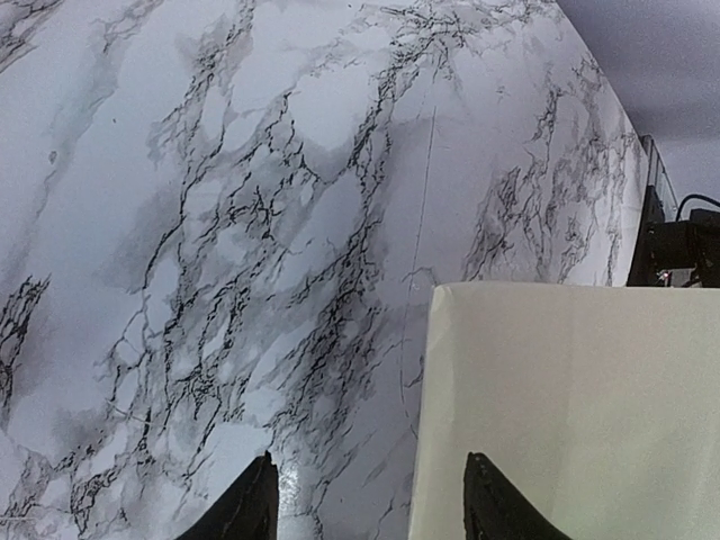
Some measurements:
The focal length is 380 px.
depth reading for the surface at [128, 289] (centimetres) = 14.3
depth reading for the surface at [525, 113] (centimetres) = 28.3
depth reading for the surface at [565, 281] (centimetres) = 29.4
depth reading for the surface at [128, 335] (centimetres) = 14.2
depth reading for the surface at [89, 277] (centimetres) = 13.4
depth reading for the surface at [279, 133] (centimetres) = 18.1
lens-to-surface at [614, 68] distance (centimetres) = 43.1
